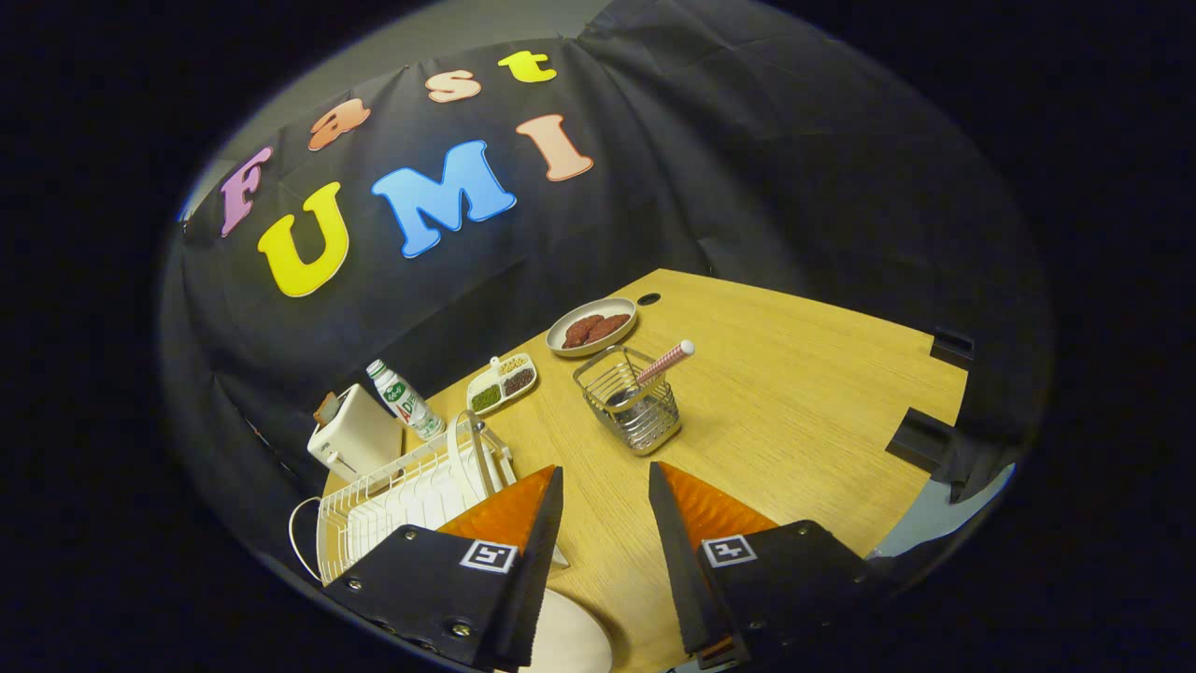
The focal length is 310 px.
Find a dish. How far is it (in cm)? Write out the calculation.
Location: (592, 326)
Endpoints: (550, 348), (636, 305)
Apparent size = sqrt((636 - 550)^2 + (348 - 305)^2) = 96 px
Real size: about 20.3 cm
Distance = focal length * real size / apparent size = 310 * 20.3 / 96 = 65.6 cm
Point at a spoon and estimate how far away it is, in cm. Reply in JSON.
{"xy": [662, 365], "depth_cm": 25.5}
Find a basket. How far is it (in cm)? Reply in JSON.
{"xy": [631, 402], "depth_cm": 26.6}
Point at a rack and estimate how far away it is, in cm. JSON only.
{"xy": [411, 495], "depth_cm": 34.8}
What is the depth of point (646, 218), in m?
0.94
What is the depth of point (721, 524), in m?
0.08
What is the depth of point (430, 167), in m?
0.60
